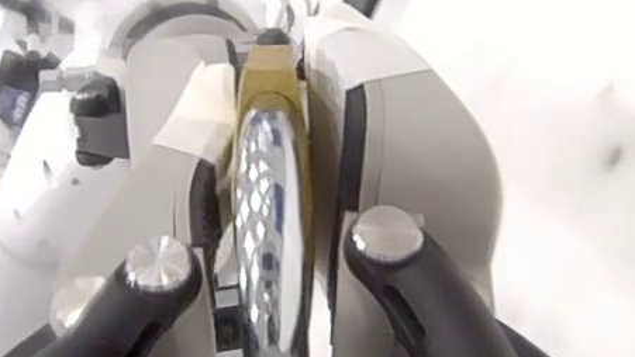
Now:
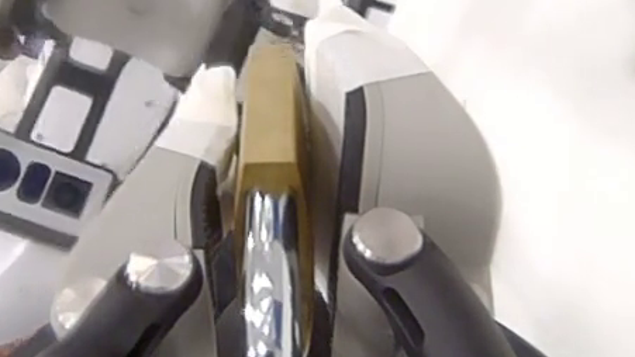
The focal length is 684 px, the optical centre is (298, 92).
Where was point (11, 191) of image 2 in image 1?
moved
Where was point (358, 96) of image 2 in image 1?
moved
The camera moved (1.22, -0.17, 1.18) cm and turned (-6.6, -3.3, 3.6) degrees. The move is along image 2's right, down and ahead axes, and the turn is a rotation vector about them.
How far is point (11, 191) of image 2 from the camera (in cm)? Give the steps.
Same point in image 1: it moved, so can't triangulate
Depth ≈ 26.3 cm
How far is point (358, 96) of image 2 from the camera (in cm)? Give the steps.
Same point in image 1: it moved, so can't triangulate
Depth ≈ 10.8 cm
